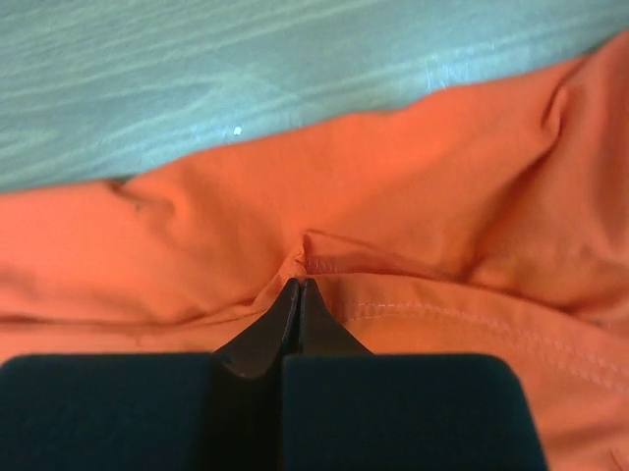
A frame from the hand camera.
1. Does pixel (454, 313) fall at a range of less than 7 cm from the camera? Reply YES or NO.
NO.
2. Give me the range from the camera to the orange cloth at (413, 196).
Its depth is about 14.5 cm.
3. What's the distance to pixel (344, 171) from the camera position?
Roughly 15.0 cm from the viewpoint.
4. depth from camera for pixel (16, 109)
That's 16.8 cm.
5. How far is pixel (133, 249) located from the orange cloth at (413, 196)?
Around 11.5 cm.
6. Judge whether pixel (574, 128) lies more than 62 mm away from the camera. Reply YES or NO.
YES.
